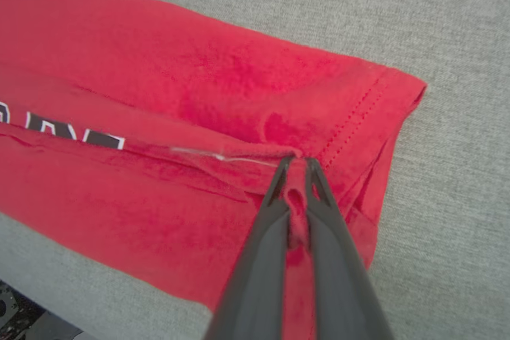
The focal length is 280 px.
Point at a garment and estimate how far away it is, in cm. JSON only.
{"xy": [175, 98], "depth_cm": 15.0}
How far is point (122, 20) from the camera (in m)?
0.161
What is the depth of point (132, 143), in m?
0.152
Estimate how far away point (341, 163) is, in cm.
12.0
